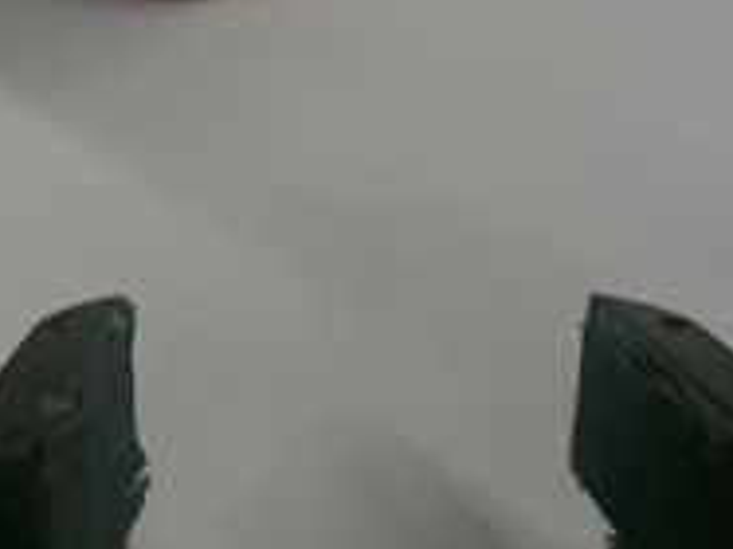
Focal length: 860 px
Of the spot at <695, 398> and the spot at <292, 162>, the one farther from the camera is the spot at <292, 162>.
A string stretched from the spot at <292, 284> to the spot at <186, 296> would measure 0.019 meters.
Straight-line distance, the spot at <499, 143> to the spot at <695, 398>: 0.106 meters.
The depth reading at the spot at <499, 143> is 0.178 meters.
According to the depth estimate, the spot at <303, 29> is 0.199 meters from the camera.
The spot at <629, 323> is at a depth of 0.092 meters.
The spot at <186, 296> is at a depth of 0.148 meters.
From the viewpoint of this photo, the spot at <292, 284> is 0.151 meters away.
